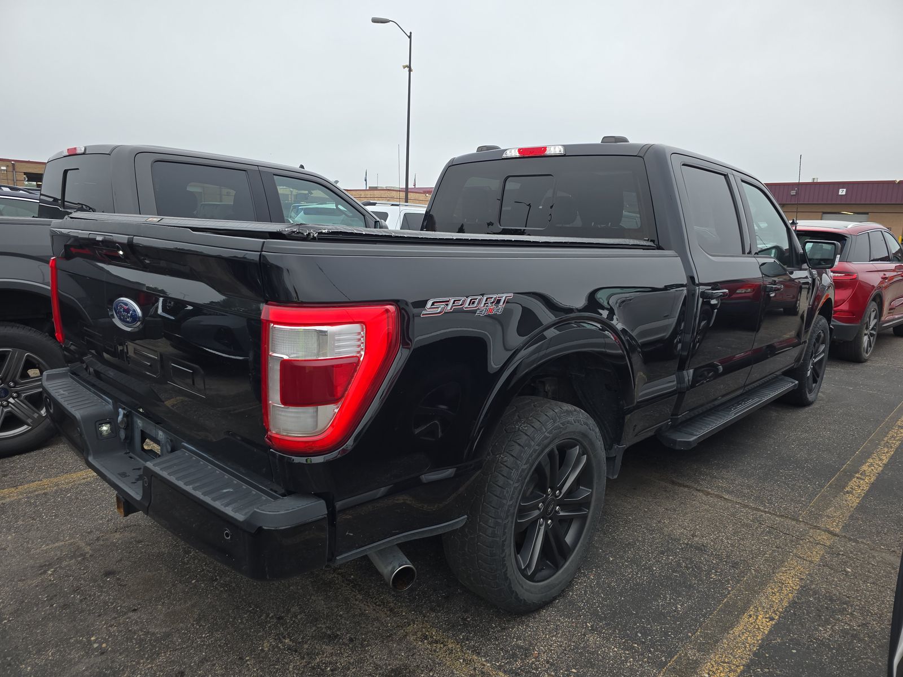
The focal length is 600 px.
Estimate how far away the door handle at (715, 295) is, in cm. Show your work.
Edge pixels: (699, 294), (728, 294)
True size ≈ 14.4 cm
Size in pixels = 728 - 699 = 29 px
Distance from the camera = focal length × true size / size in pixels = 600 × 14.4 / 29 = 297.9 cm
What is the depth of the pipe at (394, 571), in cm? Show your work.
Edge pixels: (379, 549), (407, 588)
True size ≈ 15.6 cm
Size in pixels = √((407 - 379)² + (588 - 549)²) = 48 px
Distance from the camera = focal length × true size / size in pixels = 600 × 15.6 / 48 = 195.0 cm
